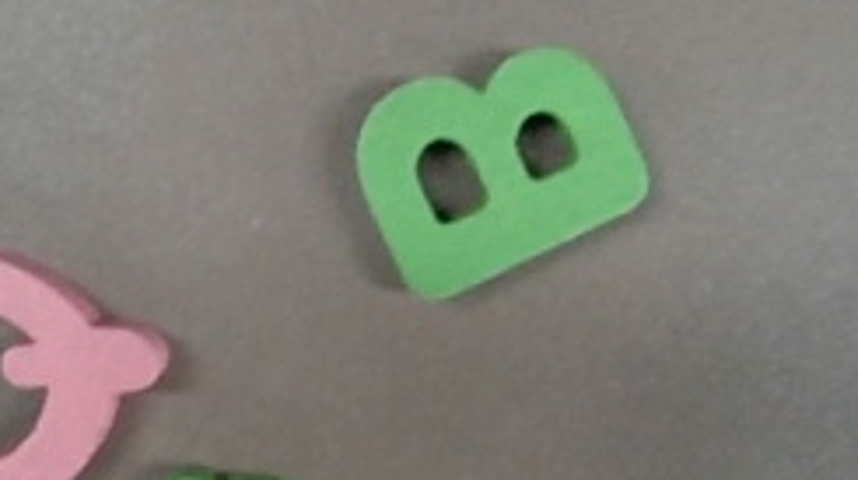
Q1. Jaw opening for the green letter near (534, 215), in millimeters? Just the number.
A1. 30

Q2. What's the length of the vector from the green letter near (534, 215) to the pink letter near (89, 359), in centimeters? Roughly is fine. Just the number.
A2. 6

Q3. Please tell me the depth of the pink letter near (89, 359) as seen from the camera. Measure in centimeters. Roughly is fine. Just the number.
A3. 16

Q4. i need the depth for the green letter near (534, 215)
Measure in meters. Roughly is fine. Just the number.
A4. 0.16

